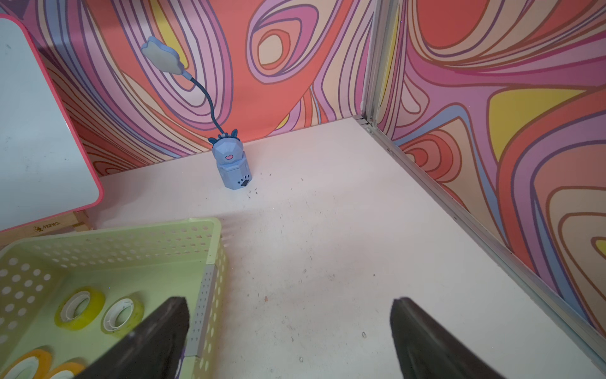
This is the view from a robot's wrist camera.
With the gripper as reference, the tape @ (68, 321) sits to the left.
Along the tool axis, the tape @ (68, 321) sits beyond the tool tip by 115 millimeters.
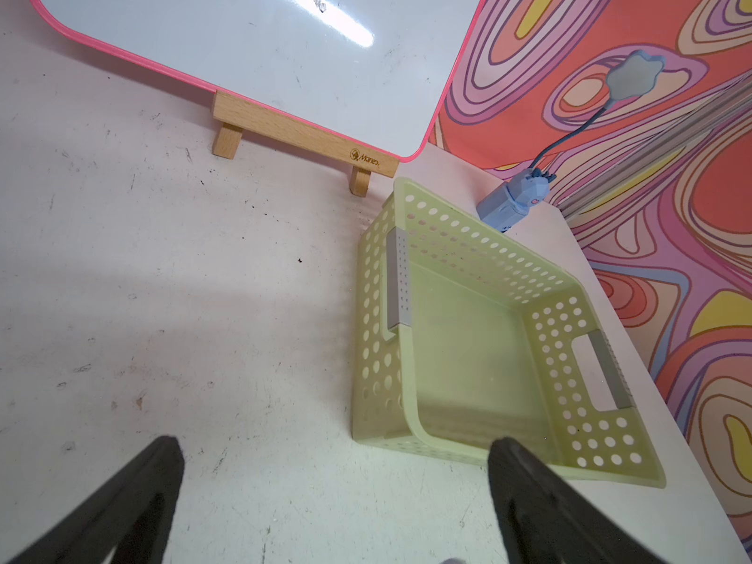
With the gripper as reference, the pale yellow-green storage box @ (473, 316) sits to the right.
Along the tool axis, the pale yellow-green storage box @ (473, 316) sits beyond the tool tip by 261 millimeters.
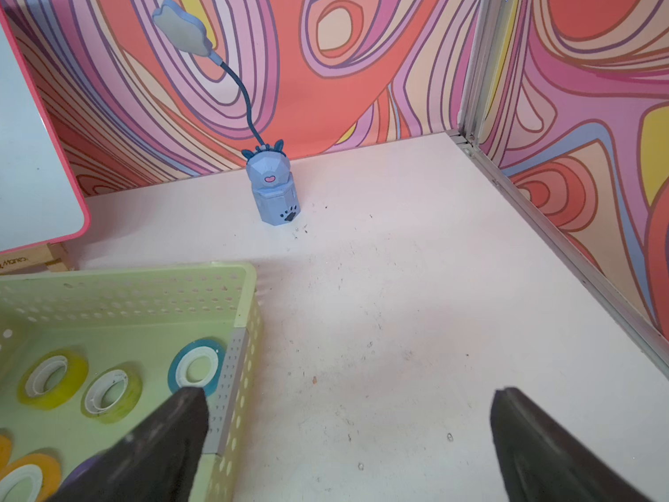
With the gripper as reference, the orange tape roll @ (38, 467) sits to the left.
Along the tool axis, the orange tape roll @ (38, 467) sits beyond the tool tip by 77 millimeters.
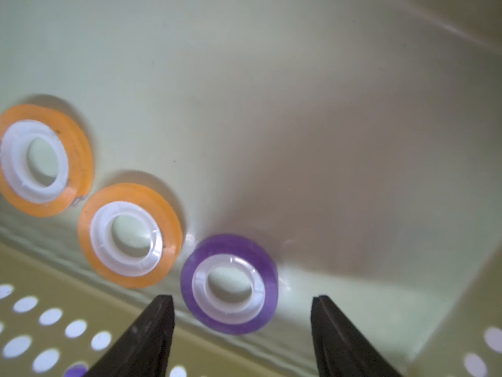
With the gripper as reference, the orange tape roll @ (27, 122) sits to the left.
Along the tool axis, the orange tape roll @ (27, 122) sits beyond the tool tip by 47 millimeters.
